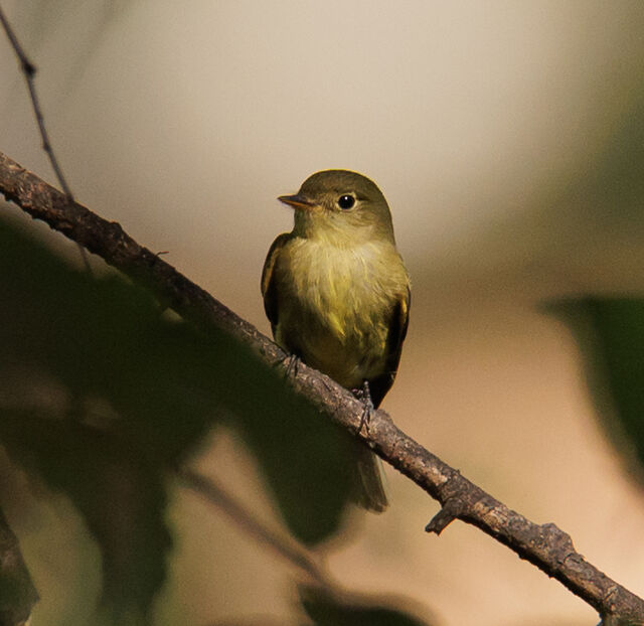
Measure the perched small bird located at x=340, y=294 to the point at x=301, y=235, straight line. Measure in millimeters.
They're about 30 millimeters apart.

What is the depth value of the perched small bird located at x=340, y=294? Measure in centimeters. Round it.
The camera is 41 centimeters from the perched small bird located at x=340, y=294.

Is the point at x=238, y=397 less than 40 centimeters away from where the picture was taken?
yes

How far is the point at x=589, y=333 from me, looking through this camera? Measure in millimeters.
Close to 183 millimeters.

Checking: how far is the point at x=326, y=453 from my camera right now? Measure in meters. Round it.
The depth is 0.18 meters.

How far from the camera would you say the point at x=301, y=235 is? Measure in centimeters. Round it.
Around 42 centimeters.

